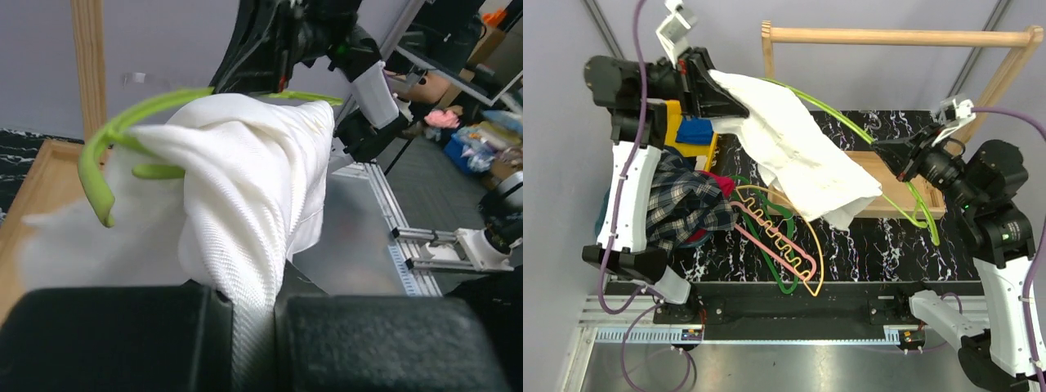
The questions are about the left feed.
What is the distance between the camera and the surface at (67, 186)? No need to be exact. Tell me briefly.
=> Looks like 75 cm.
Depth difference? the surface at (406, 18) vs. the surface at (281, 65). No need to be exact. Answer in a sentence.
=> It's 37 cm deeper.
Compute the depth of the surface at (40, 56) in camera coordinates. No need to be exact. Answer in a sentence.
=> The surface at (40, 56) sits about 73 cm away.
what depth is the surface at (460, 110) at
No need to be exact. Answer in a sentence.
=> That's 347 cm.
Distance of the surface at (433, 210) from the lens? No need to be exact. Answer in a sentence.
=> It's roughly 253 cm from the lens.
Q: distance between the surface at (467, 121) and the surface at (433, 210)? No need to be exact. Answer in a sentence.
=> My estimate is 147 cm.
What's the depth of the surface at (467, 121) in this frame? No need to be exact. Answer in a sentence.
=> The camera is 336 cm from the surface at (467, 121).
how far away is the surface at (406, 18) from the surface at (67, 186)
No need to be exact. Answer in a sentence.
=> That's roughly 90 cm.
